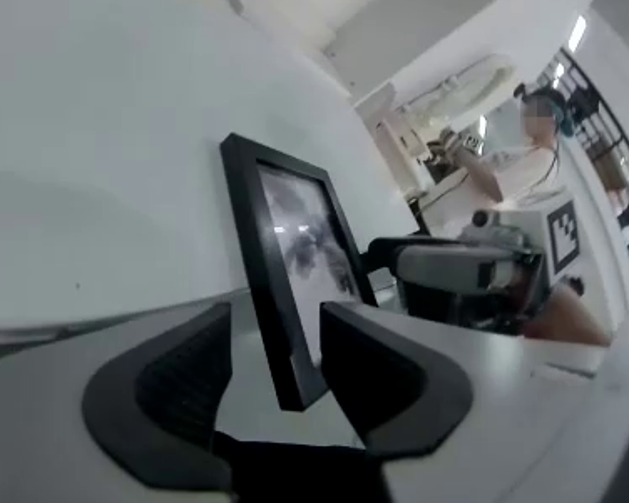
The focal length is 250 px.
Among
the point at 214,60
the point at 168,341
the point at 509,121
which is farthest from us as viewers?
the point at 509,121

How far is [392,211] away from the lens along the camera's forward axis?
444 mm

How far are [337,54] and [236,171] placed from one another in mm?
716

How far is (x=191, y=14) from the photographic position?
6.73 inches

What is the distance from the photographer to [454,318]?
223 mm

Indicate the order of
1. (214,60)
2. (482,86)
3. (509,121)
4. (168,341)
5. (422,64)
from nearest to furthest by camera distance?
(168,341) < (214,60) < (422,64) < (482,86) < (509,121)

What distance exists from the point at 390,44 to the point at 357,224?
584 millimetres

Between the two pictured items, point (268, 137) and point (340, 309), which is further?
point (268, 137)

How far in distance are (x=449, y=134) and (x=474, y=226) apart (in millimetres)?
1915

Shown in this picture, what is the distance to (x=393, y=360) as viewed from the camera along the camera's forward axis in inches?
3.19

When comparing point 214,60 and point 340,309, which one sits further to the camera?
point 214,60

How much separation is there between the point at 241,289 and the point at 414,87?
1.392 meters

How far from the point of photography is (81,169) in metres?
0.075

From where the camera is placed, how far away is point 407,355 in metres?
0.078

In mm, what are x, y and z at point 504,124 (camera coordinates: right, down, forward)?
(3397, -1984, 3535)

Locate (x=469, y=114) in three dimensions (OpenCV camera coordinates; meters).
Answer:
(1.253, -0.997, 1.645)

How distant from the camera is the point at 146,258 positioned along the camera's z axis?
0.092 meters

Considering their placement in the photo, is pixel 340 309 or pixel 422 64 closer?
pixel 340 309

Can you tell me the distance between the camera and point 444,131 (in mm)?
1676

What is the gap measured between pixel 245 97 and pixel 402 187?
1146 mm

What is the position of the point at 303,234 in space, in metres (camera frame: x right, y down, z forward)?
(-0.007, -0.010, 0.161)

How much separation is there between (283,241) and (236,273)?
0.034 metres

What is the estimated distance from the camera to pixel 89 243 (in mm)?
74
